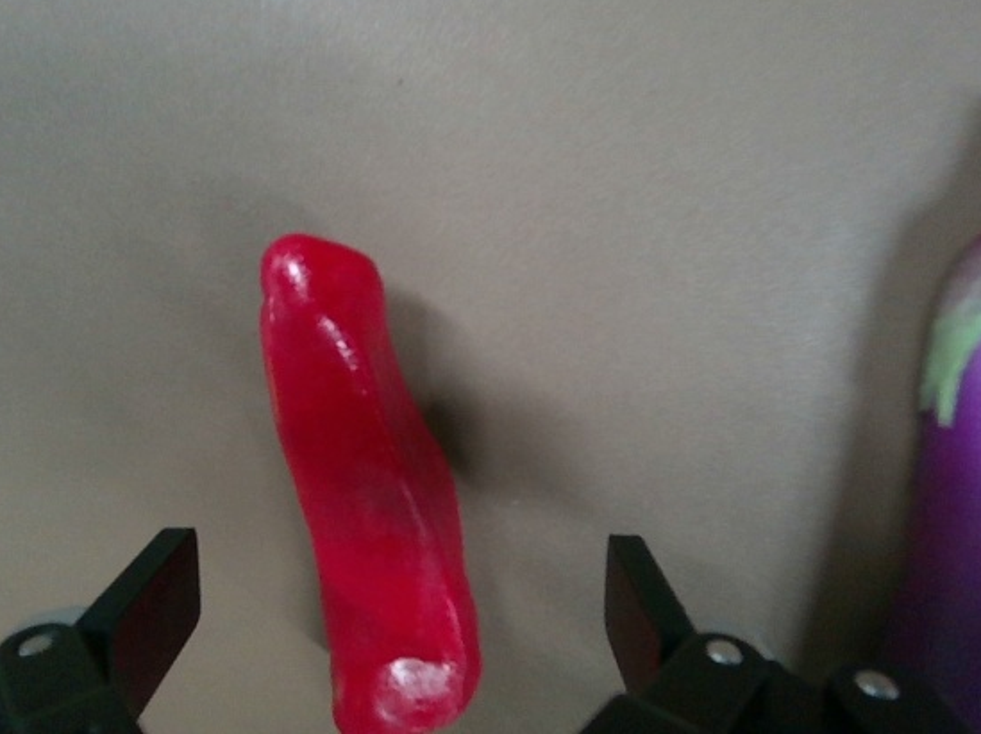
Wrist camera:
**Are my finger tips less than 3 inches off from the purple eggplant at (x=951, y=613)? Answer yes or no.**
no

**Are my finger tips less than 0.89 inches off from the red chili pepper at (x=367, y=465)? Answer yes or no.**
no

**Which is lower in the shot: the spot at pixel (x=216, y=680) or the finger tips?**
the spot at pixel (x=216, y=680)

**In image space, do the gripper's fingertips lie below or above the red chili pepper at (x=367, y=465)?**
below

